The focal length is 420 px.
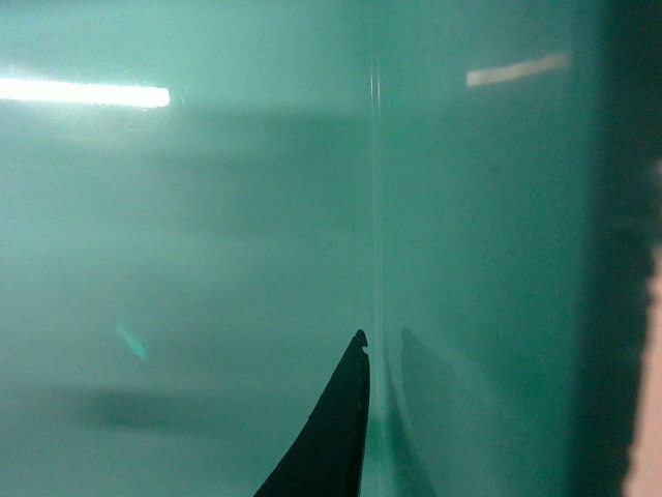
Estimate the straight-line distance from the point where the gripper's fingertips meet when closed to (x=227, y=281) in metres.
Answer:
0.056

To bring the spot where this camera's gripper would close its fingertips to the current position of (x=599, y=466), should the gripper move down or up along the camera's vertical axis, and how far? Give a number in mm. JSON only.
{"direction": "down", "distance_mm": 20}

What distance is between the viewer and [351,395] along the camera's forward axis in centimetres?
7.9

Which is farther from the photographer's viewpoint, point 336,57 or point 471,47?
point 336,57

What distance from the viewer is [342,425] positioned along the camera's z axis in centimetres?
7.4

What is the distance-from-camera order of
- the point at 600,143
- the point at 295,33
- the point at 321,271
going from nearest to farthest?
the point at 600,143, the point at 295,33, the point at 321,271

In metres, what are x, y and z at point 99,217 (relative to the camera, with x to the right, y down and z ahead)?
(-0.073, -0.012, 0.125)

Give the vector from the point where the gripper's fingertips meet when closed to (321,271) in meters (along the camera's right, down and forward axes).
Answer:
(-0.014, -0.019, 0.028)

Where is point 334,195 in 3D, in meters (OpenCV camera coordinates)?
(-0.001, -0.018, 0.116)

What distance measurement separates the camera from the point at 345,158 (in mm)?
113

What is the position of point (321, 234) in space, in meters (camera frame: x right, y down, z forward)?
(-0.005, -0.007, 0.126)

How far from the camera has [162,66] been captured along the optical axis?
112 millimetres

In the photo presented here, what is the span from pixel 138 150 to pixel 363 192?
6.6cm

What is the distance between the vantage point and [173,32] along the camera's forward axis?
112mm

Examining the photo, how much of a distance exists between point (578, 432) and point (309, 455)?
43 mm

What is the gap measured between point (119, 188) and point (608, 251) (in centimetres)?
12.2

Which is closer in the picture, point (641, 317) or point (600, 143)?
point (600, 143)

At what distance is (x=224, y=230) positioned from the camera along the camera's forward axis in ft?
0.410

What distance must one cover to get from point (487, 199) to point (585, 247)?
0.058ft

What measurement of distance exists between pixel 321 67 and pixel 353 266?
5.7 centimetres

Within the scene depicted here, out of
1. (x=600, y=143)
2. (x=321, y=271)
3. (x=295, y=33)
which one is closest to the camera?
(x=600, y=143)

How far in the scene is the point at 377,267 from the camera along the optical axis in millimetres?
126

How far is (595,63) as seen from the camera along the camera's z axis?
0.058 meters

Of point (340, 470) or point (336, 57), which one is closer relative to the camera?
point (340, 470)

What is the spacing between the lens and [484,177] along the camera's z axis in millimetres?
63

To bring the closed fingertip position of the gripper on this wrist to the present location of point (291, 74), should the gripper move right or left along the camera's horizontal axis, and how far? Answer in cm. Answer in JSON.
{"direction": "left", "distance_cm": 2.1}

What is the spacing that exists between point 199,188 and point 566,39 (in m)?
0.098
